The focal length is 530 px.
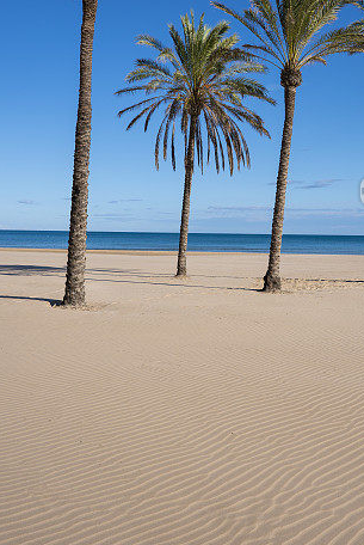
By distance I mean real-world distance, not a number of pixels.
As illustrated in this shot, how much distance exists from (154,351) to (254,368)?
1915mm

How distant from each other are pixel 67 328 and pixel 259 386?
17.1 feet

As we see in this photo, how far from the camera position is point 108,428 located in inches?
238

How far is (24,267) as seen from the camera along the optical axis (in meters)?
29.7

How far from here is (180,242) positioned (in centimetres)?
2332

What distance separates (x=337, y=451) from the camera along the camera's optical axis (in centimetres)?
534

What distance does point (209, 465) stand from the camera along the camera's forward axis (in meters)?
5.12

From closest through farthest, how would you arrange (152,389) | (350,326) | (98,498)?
(98,498) < (152,389) < (350,326)

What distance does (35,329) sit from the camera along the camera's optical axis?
444 inches

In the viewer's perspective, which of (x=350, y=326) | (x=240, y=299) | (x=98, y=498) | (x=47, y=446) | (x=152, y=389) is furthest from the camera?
(x=240, y=299)

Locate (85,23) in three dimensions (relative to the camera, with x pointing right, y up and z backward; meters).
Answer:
(-2.41, 6.14, -12.66)

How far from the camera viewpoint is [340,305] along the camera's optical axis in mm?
15273

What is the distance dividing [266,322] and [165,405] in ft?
19.9

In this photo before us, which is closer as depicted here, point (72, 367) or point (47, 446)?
point (47, 446)

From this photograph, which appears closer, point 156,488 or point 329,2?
point 156,488

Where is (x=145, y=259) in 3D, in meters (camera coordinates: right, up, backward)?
(-2.72, 1.06, -40.86)

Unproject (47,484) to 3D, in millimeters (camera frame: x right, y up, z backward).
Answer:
(-1086, -1703, -4814)

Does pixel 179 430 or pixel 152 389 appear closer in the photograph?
pixel 179 430

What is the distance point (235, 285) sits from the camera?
21.5 meters

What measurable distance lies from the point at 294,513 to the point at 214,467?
97cm

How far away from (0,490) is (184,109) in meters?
19.8

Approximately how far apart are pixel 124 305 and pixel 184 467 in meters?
9.66

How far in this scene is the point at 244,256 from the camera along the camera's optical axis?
5340cm
